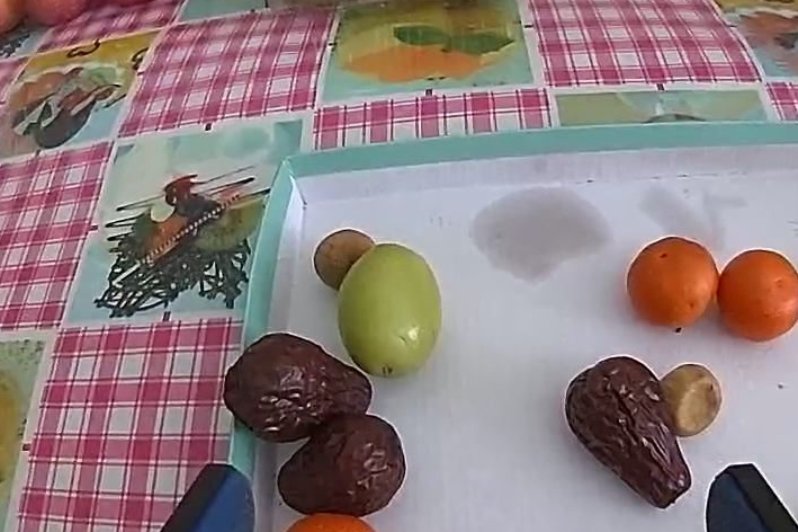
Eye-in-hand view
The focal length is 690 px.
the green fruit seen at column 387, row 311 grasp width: 3.7 cm
